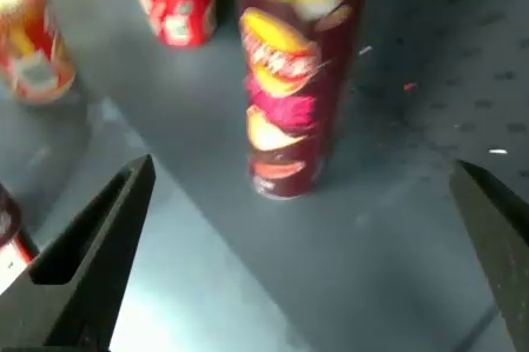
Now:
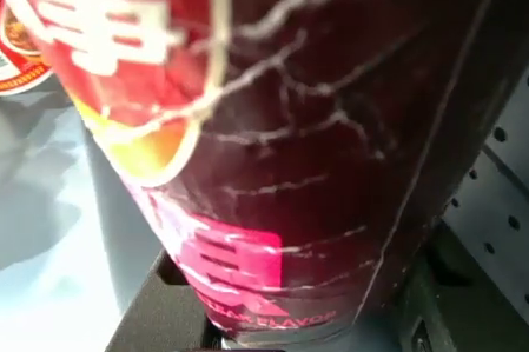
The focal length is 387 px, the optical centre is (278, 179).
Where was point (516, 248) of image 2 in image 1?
[385, 121]
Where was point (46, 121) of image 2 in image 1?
[93, 111]
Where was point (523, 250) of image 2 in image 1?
[388, 120]
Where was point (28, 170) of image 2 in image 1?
[97, 139]
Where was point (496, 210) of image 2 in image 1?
[373, 106]
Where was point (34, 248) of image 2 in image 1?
hidden
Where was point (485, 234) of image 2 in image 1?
[371, 120]
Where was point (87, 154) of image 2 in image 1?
[134, 125]
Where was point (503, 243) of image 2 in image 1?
[380, 121]
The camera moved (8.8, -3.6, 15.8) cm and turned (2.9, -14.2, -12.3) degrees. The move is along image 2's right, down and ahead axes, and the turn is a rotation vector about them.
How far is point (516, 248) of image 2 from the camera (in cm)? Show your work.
Same point in image 1: (385, 121)
Lens distortion: small
With the camera's turn undone = (385, 121) rotated by (-2.9, 14.2, 12.3) degrees = (506, 173)
Parallax in y = 173 − 248 = -75 px
Pixels from centre = 173 − 179 = -6 px
Depth = (focal length × move down − pixels from centre × move ahead) / parallax = (387 × (-3.6) − (-6) × 15.8) / (-75) = (-1393.2 − (-94.8)) / (-75) = -1298.4 / (-75) = 17.3 cm
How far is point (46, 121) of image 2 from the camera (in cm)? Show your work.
Same point in image 1: (93, 111)
Lens distortion: small
With the camera's turn undone = (93, 111) rotated by (-2.9, 14.2, 12.3) degrees = (215, 110)
Parallax in x = 215 − 46 = 169 px
Pixels from centre = 215 − 278 = -63 px
Depth = (focal length × move right − pixels from centre × move ahead) / parallax = (387 × 8.8 − (-63) × 15.8) / 169 = (3405.6 − (-995.4)) / 169 = 4401 / 169 = 26.0 cm
